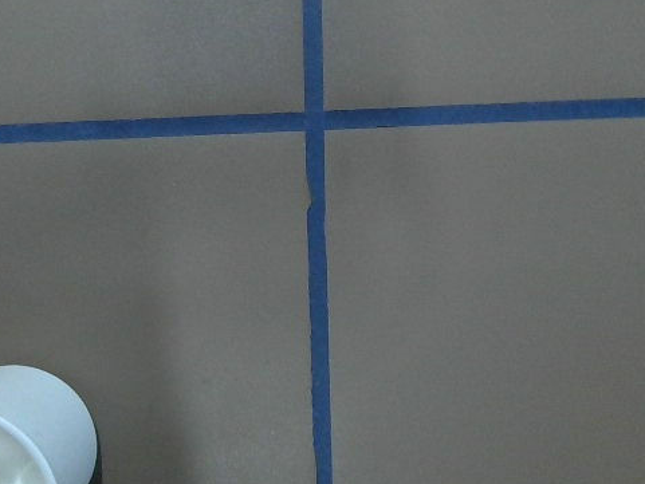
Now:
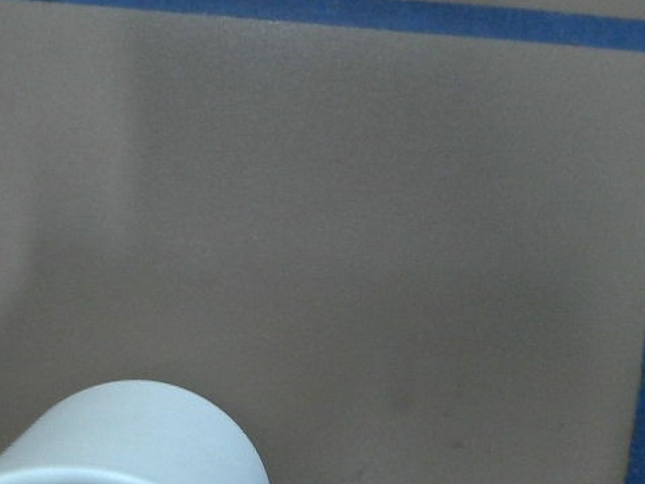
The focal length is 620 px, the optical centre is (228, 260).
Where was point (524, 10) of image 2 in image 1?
[205, 116]
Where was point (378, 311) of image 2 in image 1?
[146, 306]
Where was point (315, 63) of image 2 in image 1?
[87, 163]
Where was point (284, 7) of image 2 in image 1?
[64, 132]
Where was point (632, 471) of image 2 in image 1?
[314, 384]
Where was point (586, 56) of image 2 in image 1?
[246, 139]
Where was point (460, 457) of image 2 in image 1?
[209, 388]
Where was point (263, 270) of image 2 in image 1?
[74, 289]
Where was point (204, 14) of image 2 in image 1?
[17, 142]
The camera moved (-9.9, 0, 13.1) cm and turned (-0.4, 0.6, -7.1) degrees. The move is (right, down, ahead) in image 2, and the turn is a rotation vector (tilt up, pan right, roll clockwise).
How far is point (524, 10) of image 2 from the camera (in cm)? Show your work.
Same point in image 1: (205, 116)
Lens distortion: small
Without the rotation = (205, 116) rotated by (0.4, -0.6, 7.1) degrees = (217, 109)
Parallax in x = 217 - 524 = -307 px
Pixels from centre = 217 - 228 = -11 px
Depth = (focal length · move right - pixels from centre · move ahead) / parallax = (620 · (-9.9) - (-11) · 13.1) / (-307) = (-6138 - (-144.1)) / (-307) = -5993.9 / (-307) = 19.5 cm
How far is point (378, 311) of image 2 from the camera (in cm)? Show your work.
Same point in image 1: (146, 306)
Lens distortion: small
Without the rotation = (146, 306) rotated by (0.4, -0.6, 7.1) degrees = (135, 291)
Parallax in x = 135 - 378 = -243 px
Pixels from centre = 135 - 228 = -93 px
Depth = (focal length · move right - pixels from centre · move ahead) / parallax = (620 · (-9.9) - (-93) · 13.1) / (-243) = (-6138 - (-1218.3)) / (-243) = -4919.7 / (-243) = 20.2 cm
